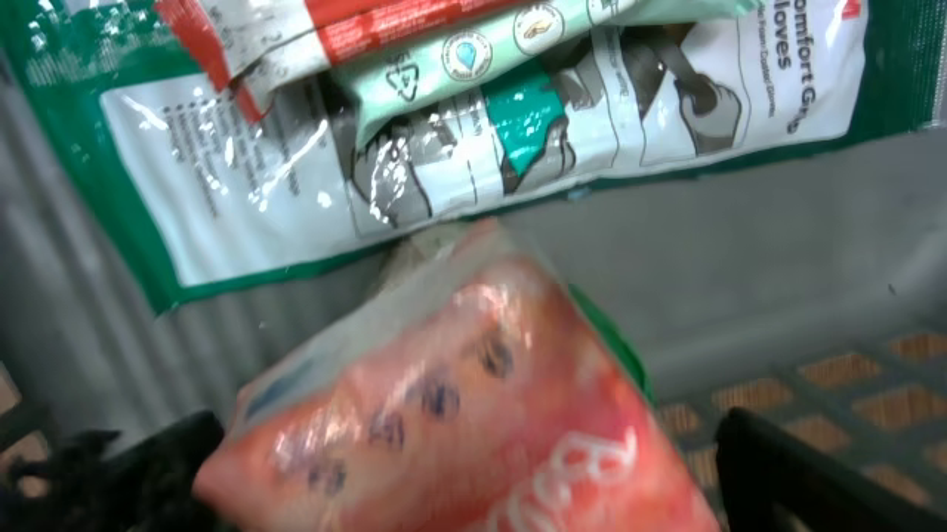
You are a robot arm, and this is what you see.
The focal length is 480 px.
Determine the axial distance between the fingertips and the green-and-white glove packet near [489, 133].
about 8 cm
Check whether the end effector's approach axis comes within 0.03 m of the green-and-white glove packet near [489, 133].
no
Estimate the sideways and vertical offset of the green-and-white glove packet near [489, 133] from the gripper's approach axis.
1 cm right; 4 cm up
